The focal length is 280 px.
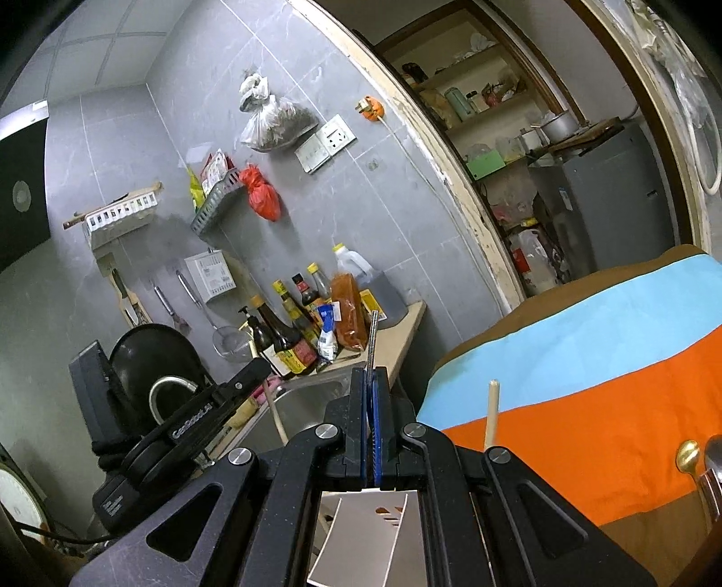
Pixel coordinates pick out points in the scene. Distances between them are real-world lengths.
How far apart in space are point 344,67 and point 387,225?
18.00 inches

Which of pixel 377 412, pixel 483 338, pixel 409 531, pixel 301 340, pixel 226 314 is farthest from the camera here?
pixel 226 314

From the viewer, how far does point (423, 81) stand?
1.381 metres

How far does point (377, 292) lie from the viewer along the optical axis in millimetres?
700

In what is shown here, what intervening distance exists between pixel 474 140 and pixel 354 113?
1.403 metres

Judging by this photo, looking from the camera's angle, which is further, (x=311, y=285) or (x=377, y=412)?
(x=311, y=285)

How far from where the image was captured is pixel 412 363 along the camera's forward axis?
0.878 metres

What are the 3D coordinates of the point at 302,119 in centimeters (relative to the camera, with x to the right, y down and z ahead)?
(-15.6, -46.9, 58.0)

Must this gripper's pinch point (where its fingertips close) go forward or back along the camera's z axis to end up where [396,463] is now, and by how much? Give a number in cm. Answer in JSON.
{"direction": "back", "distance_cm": 5.9}

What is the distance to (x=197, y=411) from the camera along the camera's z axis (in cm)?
12.0

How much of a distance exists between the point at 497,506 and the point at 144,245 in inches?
39.18

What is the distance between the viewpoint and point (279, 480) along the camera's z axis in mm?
57

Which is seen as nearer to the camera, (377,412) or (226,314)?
(377,412)

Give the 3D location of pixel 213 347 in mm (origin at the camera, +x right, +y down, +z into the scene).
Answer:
(-470, 136, 771)

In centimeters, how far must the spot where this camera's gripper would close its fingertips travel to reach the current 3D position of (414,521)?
10.5

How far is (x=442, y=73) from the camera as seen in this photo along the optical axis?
130.8 centimetres

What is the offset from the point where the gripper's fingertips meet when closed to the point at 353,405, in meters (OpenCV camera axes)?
(-0.005, -0.001, -0.035)

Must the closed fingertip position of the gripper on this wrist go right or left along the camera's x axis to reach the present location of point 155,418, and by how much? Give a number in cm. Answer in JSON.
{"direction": "left", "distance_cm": 46.9}

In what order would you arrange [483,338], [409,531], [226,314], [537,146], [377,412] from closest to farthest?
[377,412] → [409,531] → [483,338] → [226,314] → [537,146]

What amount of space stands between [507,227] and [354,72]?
4.529 feet

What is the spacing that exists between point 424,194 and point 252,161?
21.41 inches

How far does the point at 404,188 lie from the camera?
2.092 feet

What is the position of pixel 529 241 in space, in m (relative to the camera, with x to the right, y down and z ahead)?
(0.949, -0.359, 1.362)

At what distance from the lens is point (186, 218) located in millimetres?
828

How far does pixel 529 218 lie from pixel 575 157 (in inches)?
34.60

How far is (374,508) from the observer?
0.167m

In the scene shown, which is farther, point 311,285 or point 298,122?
point 311,285
